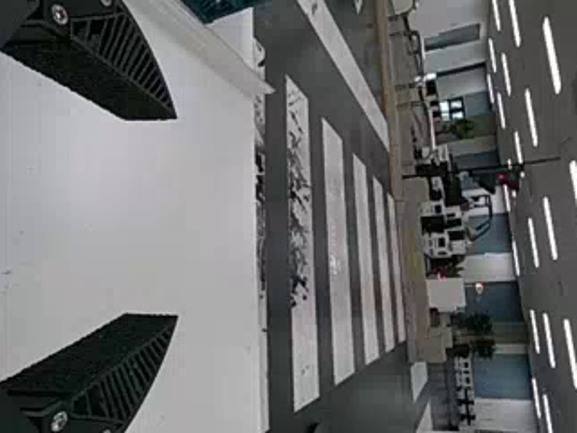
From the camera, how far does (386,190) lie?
19.391 feet

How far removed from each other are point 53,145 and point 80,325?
0.166 metres

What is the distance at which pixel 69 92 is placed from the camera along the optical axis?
0.389m

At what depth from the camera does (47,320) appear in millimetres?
343

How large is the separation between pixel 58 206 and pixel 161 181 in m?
0.135

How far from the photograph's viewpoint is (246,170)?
669 mm

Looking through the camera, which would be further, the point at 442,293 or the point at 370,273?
the point at 442,293

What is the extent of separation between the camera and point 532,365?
11.735 m

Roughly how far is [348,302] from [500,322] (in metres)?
12.169

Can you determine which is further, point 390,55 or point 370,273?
point 390,55

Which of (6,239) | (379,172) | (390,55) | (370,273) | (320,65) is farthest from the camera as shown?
(390,55)

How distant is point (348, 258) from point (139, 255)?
338.4 centimetres

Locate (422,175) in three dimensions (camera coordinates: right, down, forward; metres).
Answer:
(2.525, -0.760, 7.202)

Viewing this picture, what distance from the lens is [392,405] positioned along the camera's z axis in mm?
4708

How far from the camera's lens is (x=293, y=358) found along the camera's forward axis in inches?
95.32

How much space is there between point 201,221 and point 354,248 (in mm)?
3502

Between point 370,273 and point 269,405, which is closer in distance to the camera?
point 269,405

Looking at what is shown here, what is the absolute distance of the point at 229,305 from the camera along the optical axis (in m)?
0.580

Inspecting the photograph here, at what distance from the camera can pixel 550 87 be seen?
6221 mm

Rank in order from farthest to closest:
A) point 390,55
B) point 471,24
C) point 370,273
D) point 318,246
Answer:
point 471,24
point 390,55
point 370,273
point 318,246

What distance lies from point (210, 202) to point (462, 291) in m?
8.715

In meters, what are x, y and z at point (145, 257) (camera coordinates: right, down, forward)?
(-0.159, 0.046, 0.448)

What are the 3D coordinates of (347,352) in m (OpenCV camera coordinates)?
(0.510, 1.182, 3.368)
